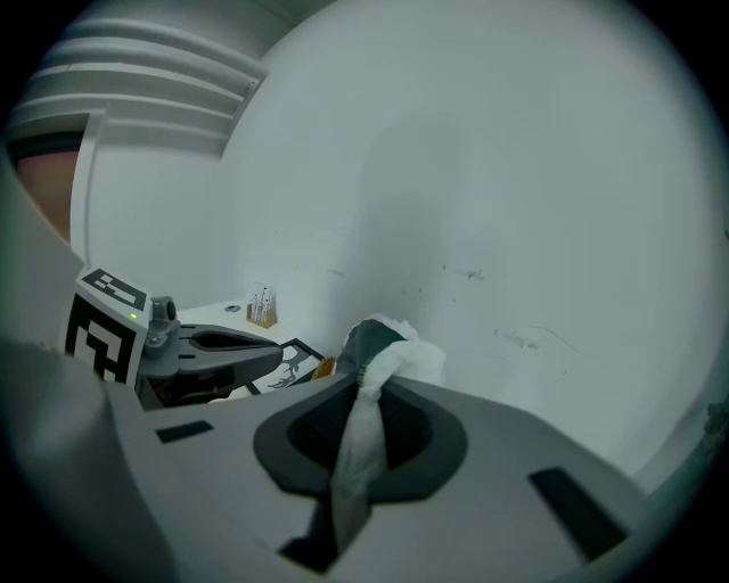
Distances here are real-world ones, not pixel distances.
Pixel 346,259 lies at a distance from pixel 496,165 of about 32.4 cm.
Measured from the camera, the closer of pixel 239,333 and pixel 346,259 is pixel 239,333.
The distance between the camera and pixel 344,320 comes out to 39.3 cm.
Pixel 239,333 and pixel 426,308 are 27.8 cm apart.
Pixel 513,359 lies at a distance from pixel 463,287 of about 15.2 cm.
